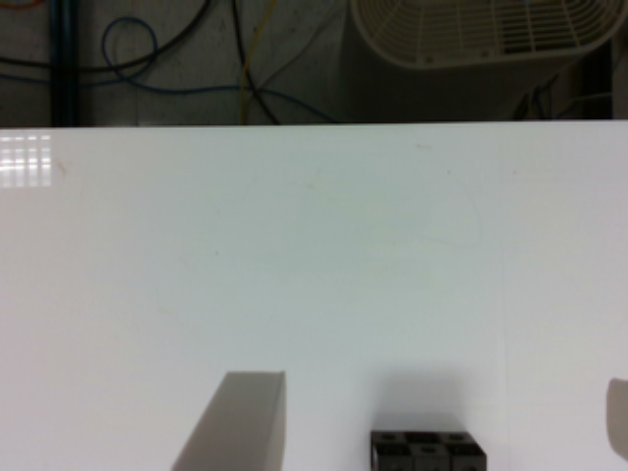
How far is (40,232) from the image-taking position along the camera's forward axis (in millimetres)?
351

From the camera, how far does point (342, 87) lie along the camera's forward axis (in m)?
1.210

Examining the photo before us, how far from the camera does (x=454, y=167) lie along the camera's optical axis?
35.1 cm

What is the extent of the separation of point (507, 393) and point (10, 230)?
0.994ft

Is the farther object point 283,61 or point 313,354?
point 283,61

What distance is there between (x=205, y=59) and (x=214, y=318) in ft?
3.388

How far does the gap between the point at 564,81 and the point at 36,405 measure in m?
1.245

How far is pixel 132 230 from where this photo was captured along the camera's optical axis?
351 mm

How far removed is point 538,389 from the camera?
13.90 inches

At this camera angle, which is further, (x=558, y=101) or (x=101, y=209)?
(x=558, y=101)

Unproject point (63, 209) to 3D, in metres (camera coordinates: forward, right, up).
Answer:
(0.351, -0.146, 0.015)

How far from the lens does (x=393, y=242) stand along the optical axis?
35.1 centimetres

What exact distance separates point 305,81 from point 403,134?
0.960m

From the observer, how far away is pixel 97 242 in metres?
0.351

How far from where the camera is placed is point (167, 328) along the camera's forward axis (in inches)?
13.83

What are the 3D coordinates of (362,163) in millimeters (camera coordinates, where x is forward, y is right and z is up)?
(351, 27, 41)

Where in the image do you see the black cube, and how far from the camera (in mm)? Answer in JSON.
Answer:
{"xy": [426, 454], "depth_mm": 316}
